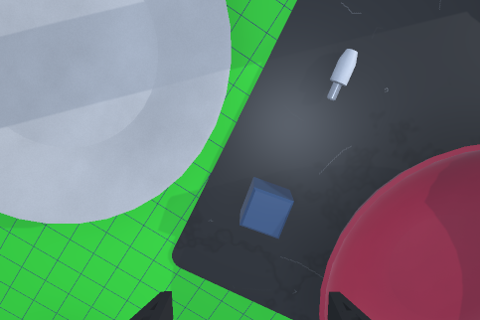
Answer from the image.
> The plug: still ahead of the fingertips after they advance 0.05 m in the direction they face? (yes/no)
Yes
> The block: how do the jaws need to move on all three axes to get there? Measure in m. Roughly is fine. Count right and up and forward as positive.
(0.01, 0.01, 0.07)
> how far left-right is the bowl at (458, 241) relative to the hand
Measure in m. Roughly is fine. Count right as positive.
0.14
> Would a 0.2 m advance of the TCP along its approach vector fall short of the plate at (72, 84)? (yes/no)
No
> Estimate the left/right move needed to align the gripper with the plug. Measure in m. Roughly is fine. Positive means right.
0.05
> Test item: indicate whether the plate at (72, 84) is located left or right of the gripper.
left
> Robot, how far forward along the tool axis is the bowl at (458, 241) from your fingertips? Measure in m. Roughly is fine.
0.09
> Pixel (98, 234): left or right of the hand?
left
